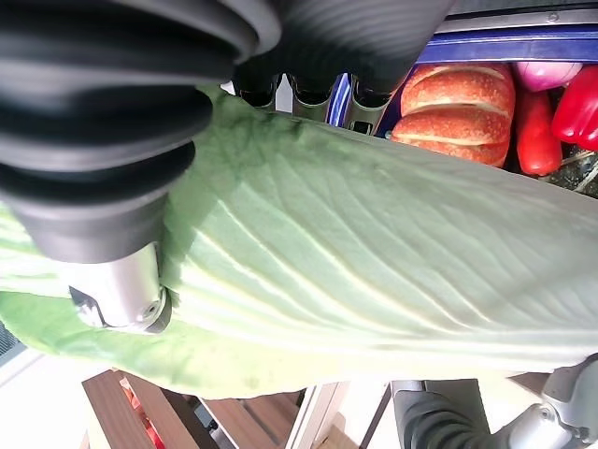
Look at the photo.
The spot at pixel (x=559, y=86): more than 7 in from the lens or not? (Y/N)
Y
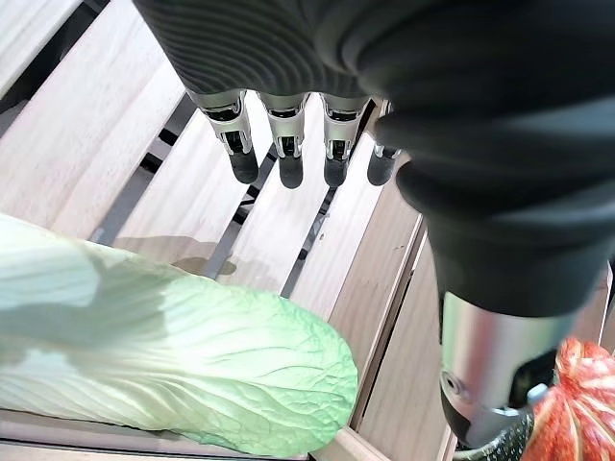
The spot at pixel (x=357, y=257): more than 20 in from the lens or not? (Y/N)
N
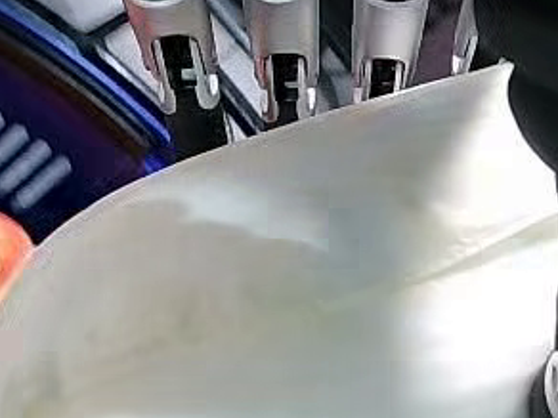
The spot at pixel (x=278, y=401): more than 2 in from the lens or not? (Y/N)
Y
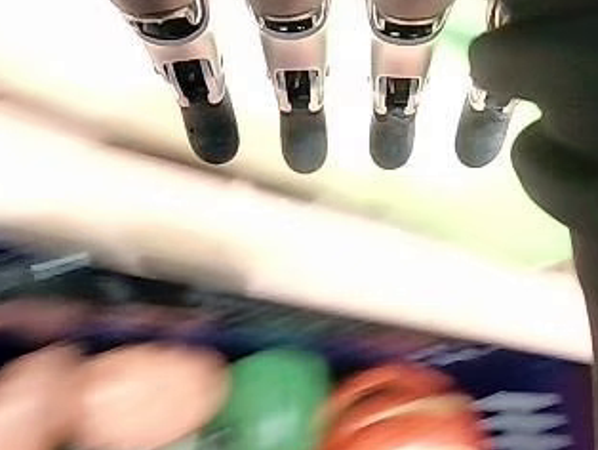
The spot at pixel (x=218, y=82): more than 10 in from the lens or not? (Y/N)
N
